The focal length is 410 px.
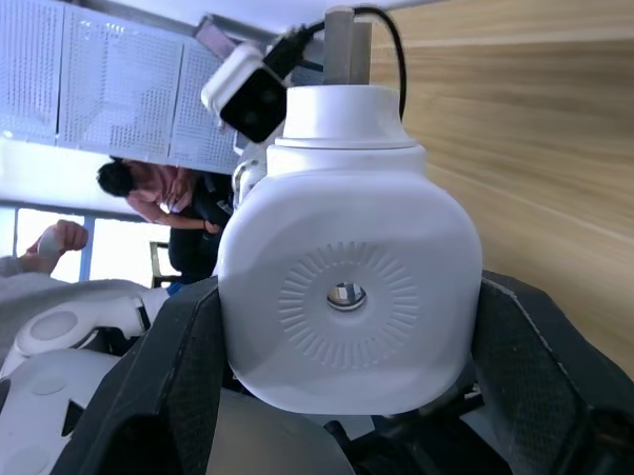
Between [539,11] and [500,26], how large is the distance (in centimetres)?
4.2

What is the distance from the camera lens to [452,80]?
461 mm

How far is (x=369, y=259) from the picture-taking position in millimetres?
85

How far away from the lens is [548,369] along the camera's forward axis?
0.209 feet

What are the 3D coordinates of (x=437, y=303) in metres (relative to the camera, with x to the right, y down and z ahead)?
(0.025, 0.014, 0.087)

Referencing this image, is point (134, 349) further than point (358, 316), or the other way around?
point (358, 316)

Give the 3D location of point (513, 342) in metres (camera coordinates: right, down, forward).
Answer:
(0.036, 0.020, 0.076)

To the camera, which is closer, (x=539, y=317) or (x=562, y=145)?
(x=539, y=317)

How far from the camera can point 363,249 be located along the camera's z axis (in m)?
0.084

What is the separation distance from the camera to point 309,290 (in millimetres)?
87

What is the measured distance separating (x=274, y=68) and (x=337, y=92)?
18.7 cm

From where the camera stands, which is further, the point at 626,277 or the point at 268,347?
the point at 626,277

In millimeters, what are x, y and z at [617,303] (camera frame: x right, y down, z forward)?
(212, 47, 289)

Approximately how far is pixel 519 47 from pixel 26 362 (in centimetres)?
49.5

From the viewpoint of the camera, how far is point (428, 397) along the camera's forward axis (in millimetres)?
94

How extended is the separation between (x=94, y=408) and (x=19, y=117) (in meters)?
1.615

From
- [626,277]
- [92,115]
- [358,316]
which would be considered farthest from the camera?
[92,115]

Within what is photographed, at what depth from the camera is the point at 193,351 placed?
0.071 meters

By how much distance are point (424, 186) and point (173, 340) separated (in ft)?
0.181

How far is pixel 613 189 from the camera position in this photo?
0.299 metres

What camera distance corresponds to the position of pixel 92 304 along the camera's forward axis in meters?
0.385

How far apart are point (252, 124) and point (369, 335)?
0.195 metres

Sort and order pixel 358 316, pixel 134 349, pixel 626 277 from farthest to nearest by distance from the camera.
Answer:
1. pixel 626 277
2. pixel 358 316
3. pixel 134 349
